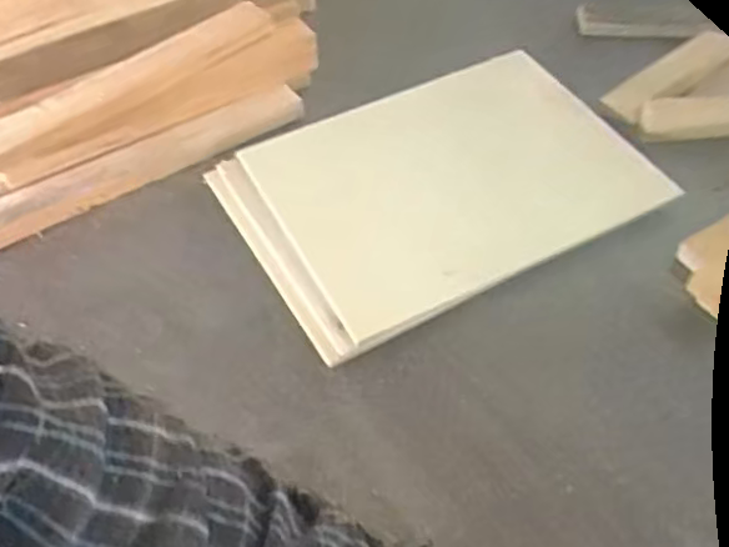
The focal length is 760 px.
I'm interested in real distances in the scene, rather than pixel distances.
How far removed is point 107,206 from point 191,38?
170mm

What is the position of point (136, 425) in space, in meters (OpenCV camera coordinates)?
(-0.072, 0.048, 0.240)

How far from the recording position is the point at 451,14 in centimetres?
95.2

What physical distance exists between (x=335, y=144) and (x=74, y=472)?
487mm

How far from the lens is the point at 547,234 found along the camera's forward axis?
0.604 m

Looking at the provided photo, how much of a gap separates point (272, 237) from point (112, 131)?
172mm

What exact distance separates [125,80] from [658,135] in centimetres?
47.6

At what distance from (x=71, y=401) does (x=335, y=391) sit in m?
0.318

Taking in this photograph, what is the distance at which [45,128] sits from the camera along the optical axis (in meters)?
0.608

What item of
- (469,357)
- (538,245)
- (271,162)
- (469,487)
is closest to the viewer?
(469,487)

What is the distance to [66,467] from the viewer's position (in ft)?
0.684

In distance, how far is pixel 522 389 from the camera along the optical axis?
527 millimetres

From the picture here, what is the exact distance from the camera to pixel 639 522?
47.1 cm

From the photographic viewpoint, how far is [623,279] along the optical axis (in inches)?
23.54

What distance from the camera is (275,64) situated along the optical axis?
714 millimetres

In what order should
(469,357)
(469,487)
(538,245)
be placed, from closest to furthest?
1. (469,487)
2. (469,357)
3. (538,245)

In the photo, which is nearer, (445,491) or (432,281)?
(445,491)

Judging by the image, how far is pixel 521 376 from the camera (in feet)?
1.749

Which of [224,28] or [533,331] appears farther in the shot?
[224,28]

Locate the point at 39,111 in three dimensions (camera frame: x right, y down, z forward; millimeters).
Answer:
(-263, -131, 615)

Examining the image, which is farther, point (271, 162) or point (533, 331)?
point (271, 162)

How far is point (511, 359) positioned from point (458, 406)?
55 mm

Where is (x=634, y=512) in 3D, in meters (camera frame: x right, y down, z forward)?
(0.169, 0.149, 0.475)
